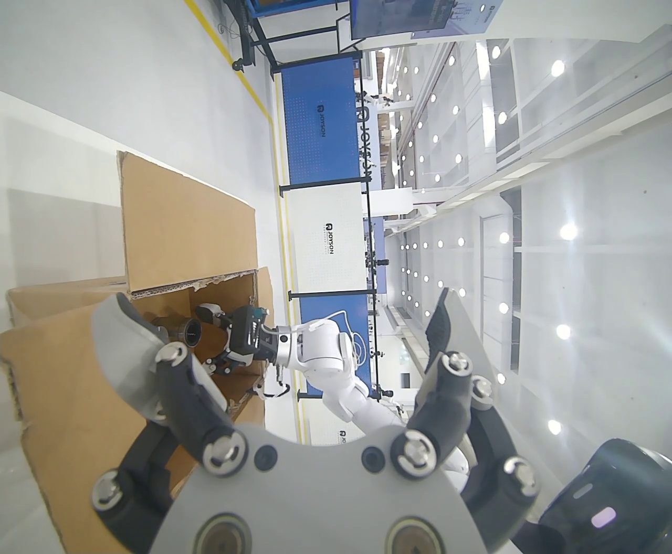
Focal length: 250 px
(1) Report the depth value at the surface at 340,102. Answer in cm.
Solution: I'd say 292.3 cm.
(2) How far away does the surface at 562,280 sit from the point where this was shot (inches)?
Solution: I'd say 142.3 in.
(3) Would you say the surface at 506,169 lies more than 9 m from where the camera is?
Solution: No.
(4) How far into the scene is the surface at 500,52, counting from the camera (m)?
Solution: Estimated at 3.960 m.
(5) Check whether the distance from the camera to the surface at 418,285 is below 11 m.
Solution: Yes.
